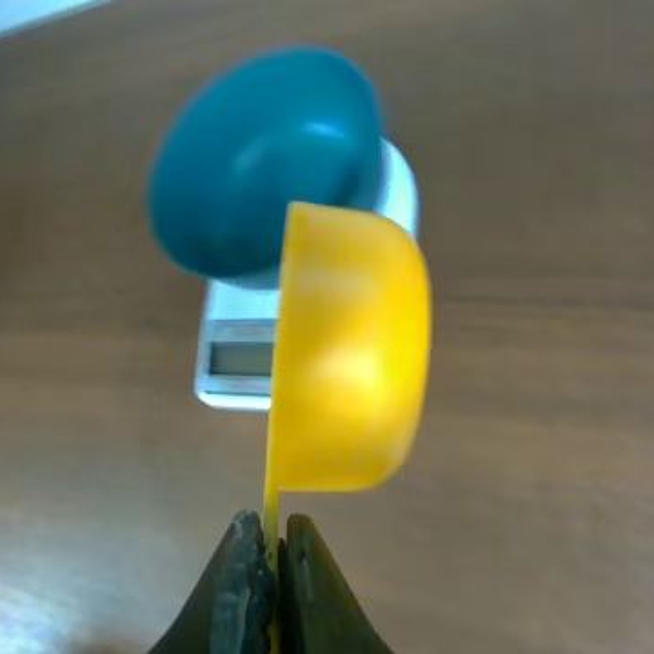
Answer farther or closer: relative to the camera, which way must the yellow scoop at [351, 351] move to reach the scale at [238, 324]? Format: JSON
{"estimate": "farther"}
is the yellow scoop at [351, 351] left or right of the scale at [238, 324] in this picture? Format: JSON
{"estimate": "right"}
